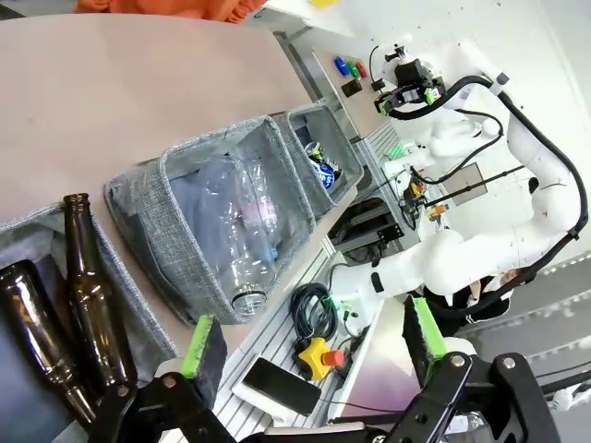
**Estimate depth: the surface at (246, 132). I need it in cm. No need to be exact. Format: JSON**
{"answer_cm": 50}

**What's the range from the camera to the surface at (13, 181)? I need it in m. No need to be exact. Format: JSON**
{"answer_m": 0.27}

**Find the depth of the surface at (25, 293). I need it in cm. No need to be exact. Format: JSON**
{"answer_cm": 22}

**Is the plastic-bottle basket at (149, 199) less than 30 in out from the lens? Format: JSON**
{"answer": true}

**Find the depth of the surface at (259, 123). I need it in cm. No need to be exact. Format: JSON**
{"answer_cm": 51}

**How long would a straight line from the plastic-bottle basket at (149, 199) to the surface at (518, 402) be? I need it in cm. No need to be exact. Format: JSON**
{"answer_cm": 34}

